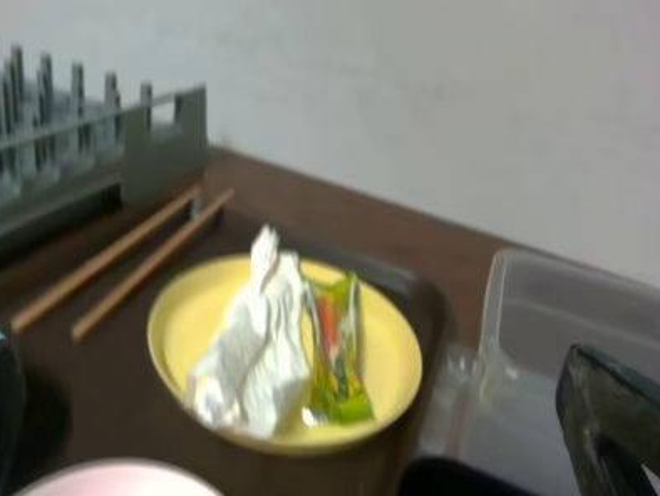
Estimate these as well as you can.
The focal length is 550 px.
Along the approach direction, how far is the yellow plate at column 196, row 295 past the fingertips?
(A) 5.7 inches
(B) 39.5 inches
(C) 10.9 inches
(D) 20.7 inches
C
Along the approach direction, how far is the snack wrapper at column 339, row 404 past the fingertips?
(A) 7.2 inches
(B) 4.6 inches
A
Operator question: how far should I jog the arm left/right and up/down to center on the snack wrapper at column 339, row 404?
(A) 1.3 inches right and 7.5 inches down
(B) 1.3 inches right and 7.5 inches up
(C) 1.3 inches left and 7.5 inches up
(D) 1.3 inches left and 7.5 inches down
A
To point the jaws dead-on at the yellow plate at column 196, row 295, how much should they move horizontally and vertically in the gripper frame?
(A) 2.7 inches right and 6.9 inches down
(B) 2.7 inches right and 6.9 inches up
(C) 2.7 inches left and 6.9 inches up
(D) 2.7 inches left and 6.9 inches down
D
